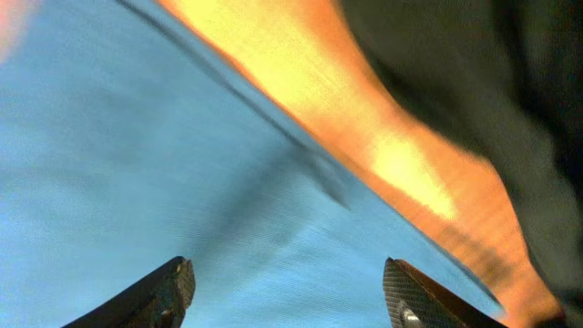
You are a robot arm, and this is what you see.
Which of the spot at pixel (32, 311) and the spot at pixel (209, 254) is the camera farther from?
The spot at pixel (32, 311)
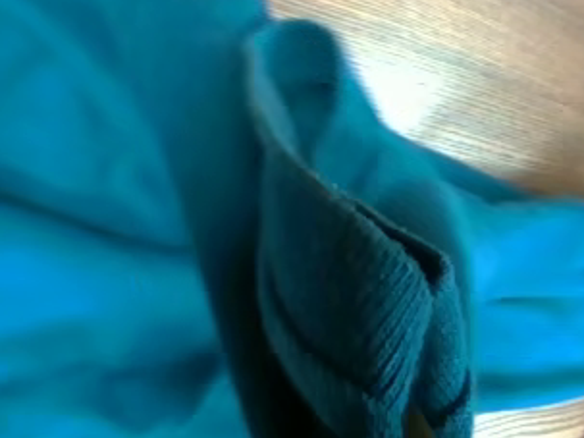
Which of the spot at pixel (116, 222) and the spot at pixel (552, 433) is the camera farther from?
The spot at pixel (552, 433)
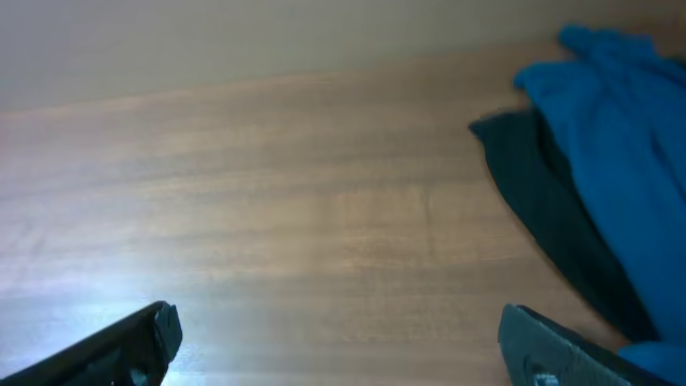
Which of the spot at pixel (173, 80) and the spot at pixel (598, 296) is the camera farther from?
The spot at pixel (173, 80)
